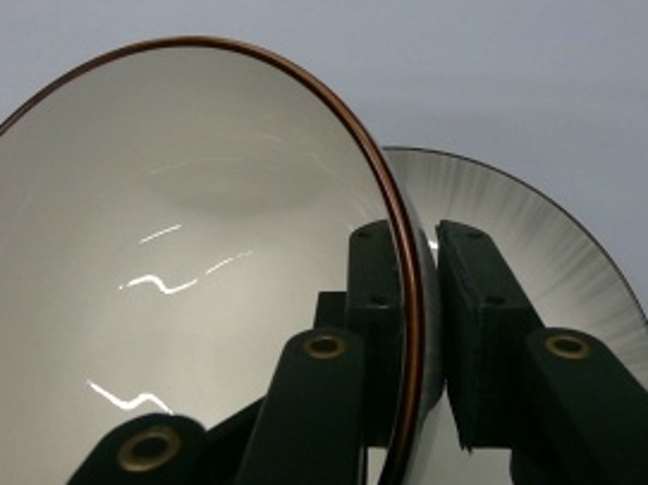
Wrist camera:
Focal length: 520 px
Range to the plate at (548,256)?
It's about 7.3 inches away.
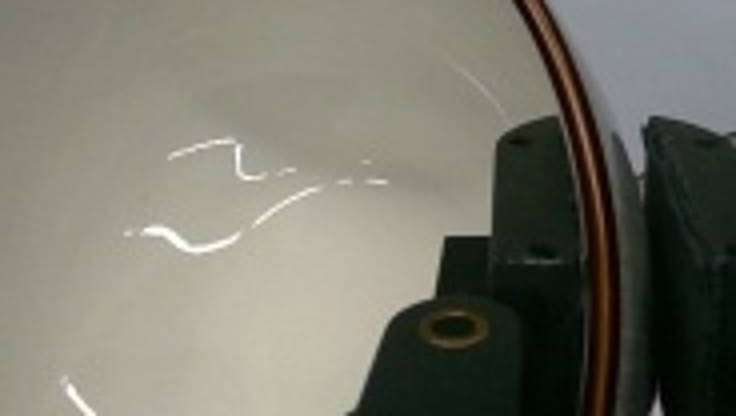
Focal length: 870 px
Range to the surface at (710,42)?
It's about 10.2 inches away.
